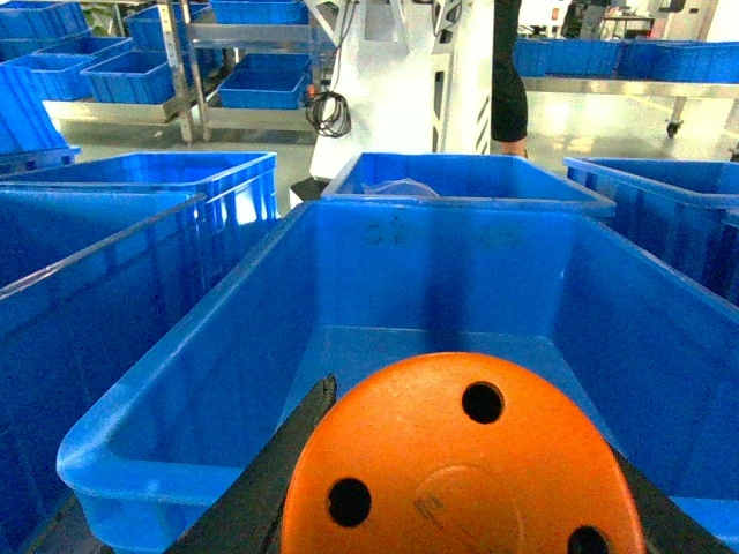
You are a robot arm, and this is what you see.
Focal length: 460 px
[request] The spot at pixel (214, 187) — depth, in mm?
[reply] It's roughly 662 mm from the lens.
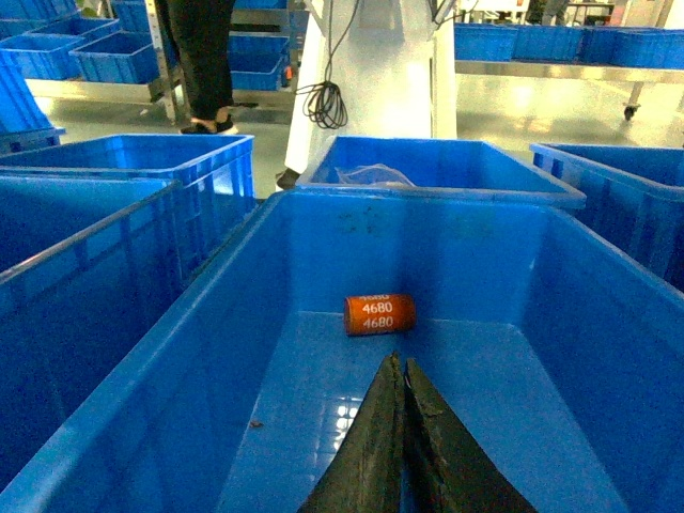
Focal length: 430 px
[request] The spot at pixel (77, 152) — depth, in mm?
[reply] It's roughly 833 mm from the lens.
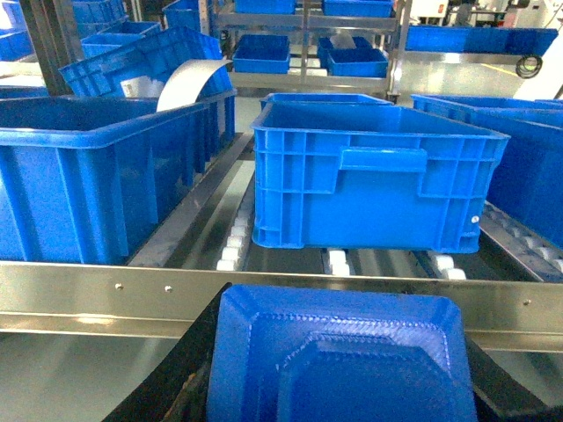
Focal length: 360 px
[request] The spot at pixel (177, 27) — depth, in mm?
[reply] It's roughly 784 mm from the lens.
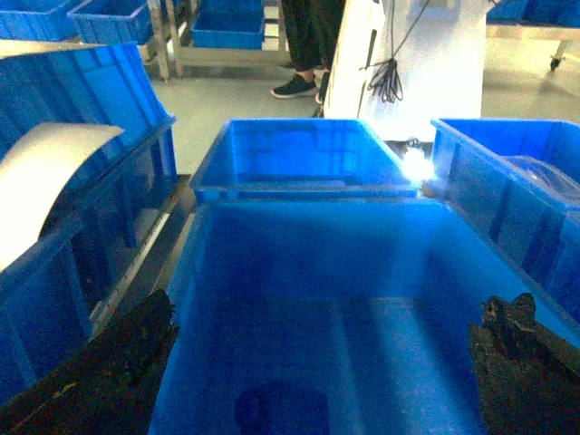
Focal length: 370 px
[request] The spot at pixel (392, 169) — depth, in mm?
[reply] It's roughly 593 mm from the lens.
